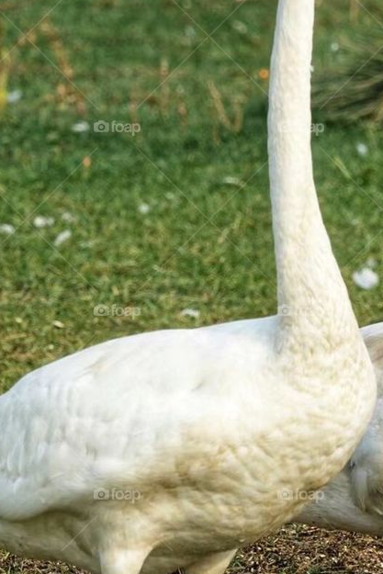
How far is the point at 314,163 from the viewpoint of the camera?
19316 mm

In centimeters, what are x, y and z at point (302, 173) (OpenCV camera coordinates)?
(27, -27, 839)

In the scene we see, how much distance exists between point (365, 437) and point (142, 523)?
160 cm

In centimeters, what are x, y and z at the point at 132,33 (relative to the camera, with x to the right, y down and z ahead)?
(-41, -177, 2432)

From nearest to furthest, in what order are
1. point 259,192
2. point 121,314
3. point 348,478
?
point 348,478, point 121,314, point 259,192

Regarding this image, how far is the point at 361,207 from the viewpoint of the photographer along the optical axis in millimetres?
17738

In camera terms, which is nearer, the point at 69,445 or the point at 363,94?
the point at 69,445

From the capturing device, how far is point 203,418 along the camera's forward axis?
26.2 ft

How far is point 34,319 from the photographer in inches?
586

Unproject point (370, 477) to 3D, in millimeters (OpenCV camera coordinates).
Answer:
(495, 526, 9632)

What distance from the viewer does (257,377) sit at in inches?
320

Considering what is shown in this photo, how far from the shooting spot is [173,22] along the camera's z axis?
24.8m

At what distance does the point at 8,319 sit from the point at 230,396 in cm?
686

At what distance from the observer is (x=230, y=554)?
29.1 feet

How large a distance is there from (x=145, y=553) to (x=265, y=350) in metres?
0.58

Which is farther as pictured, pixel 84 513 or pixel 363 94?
pixel 363 94

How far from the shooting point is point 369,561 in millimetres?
10830

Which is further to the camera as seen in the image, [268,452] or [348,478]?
[348,478]

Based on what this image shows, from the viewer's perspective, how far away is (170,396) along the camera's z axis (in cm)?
814

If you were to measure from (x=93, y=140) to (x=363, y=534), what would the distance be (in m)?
9.48

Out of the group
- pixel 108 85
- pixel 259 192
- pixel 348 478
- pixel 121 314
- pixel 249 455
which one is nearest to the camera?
pixel 249 455

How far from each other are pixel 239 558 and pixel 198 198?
23.0 feet

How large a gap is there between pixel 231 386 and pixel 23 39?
621 inches
